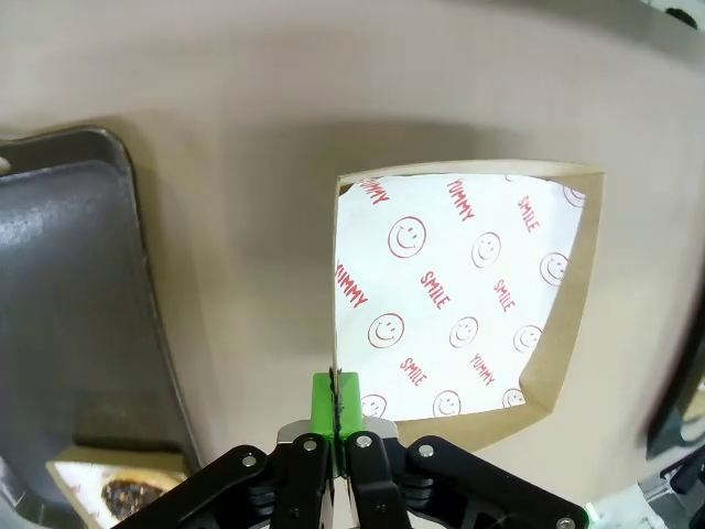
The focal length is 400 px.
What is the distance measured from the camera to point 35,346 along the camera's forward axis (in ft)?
0.76

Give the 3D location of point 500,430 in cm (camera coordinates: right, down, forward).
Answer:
(8.7, 8.8, 20.0)

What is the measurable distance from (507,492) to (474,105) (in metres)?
0.21

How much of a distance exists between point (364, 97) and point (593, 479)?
0.52m

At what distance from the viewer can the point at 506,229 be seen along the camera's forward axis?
0.17 meters

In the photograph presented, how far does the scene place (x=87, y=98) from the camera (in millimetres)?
182

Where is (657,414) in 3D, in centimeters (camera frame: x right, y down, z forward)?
(38.9, 17.7, 36.7)

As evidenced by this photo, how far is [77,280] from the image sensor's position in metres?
0.22

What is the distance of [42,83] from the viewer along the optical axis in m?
0.17

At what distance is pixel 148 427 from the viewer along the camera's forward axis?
26.6cm

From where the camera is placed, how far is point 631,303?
0.29m

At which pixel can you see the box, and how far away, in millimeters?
(463, 298), 181 millimeters

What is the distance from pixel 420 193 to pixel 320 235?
0.295 feet

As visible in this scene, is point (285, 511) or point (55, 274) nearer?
point (285, 511)

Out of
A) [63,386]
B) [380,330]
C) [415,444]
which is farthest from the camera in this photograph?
[63,386]

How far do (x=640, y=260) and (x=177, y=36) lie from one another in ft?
1.24

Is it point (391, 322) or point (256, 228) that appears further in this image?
point (256, 228)

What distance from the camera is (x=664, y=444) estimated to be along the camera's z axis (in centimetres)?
36.9
